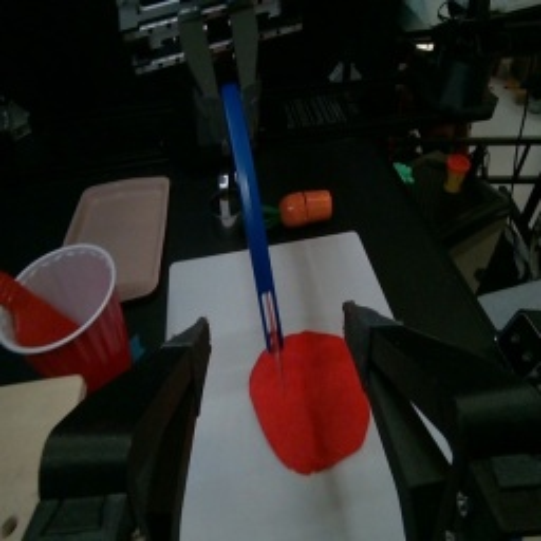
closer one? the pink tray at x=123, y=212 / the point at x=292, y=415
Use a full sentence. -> Looking at the pink tray at x=123, y=212 and the point at x=292, y=415, the camera sits closer to the point at x=292, y=415.
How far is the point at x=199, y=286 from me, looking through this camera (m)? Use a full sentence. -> The distance from the camera to the point at x=199, y=286 is 0.436 meters.
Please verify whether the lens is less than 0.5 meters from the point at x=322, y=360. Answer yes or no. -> Yes.
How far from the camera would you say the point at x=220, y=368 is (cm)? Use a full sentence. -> Seen from the camera, the point at x=220, y=368 lies at a depth of 36.9 centimeters.
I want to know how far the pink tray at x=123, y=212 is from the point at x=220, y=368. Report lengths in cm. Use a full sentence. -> From the pink tray at x=123, y=212 to the point at x=220, y=368 it is 29.2 centimeters.
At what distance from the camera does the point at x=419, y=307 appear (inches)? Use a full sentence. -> Relative to the camera, the point at x=419, y=307 sits at a depth of 16.1 inches.
